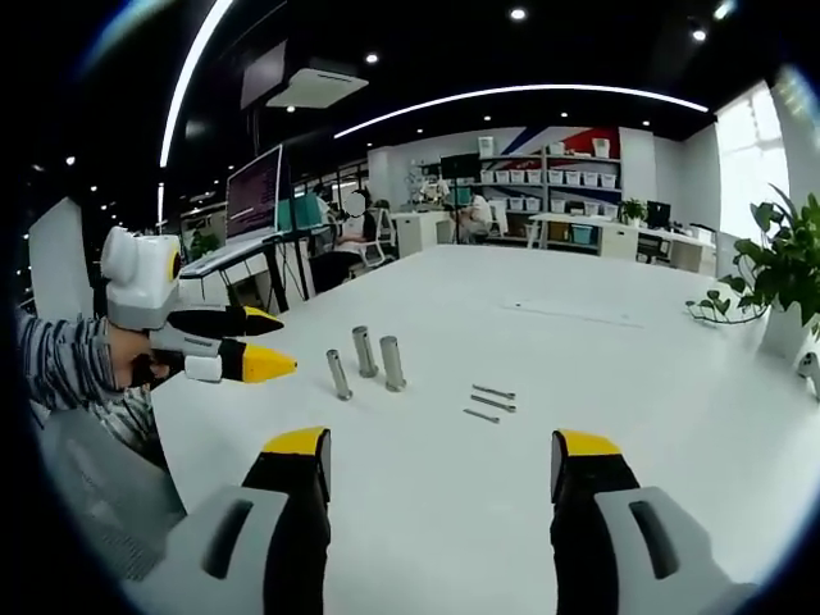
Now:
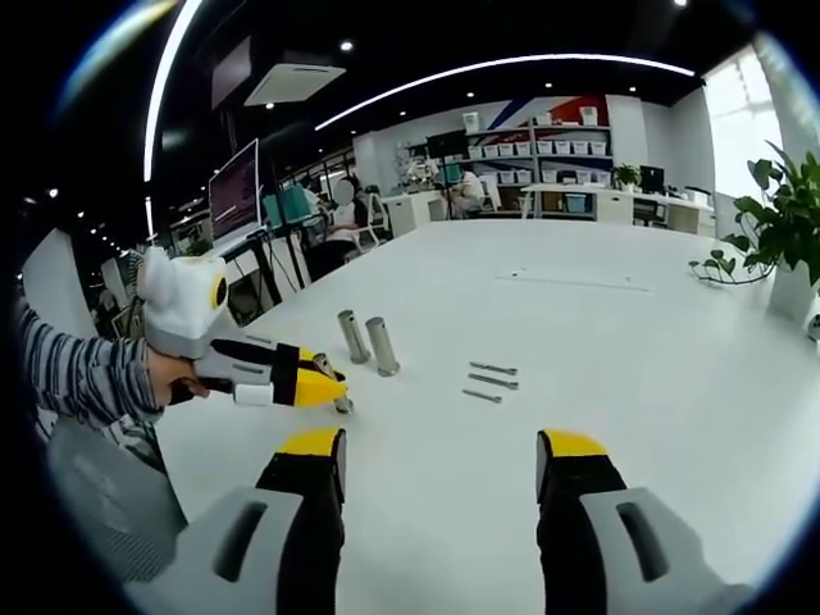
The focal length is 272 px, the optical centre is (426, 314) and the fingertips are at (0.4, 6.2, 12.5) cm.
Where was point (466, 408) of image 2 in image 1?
[467, 427]
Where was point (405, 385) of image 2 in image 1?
[410, 401]
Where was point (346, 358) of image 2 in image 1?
[355, 371]
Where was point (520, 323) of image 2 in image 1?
[521, 351]
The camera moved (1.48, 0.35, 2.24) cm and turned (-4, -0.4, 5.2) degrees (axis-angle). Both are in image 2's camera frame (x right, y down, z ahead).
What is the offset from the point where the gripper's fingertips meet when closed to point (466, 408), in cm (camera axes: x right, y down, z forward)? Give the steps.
Same point in image 1: (467, 427)
Lens distortion: too large to triangulate
Estimated depth ≈ 23.3 cm
Right of the camera ≈ 3.7 cm
Down from the camera ≈ 8.5 cm
Offset = (right, down, depth) − fingertips = (3.7, 8.5, 23.3) − (0.4, 6.2, 12.5) = (3.3, 2.3, 10.8) cm
Between the fingers? no
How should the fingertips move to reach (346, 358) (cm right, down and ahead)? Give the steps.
Same point in image 1: (355, 371)
Lens distortion: too large to triangulate
Estimated depth ≈ 33.5 cm
Right of the camera ≈ -10.2 cm
Down from the camera ≈ 5.6 cm
Offset = (right, down, depth) − fingertips = (-10.2, 5.6, 33.5) − (0.4, 6.2, 12.5) = (-10.6, -0.6, 21.0) cm
Between the fingers? no
